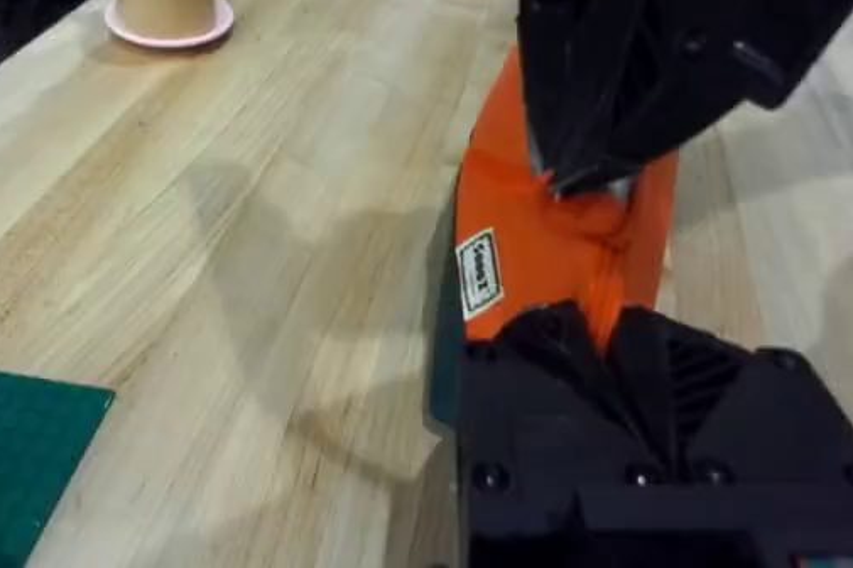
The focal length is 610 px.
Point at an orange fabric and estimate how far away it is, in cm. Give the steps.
Location: (490, 188)
Endpoints: (458, 190), (670, 210)
Size in the image = sqrt((670 - 458)**2 + (210 - 190)**2) = 213 px
True size ~ 7.9 cm
Depth = focal length * true size / size in the image = 610 * 7.9 / 213 = 22.6 cm
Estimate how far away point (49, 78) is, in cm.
36.2
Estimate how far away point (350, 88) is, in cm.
40.0
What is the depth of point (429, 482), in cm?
23.3
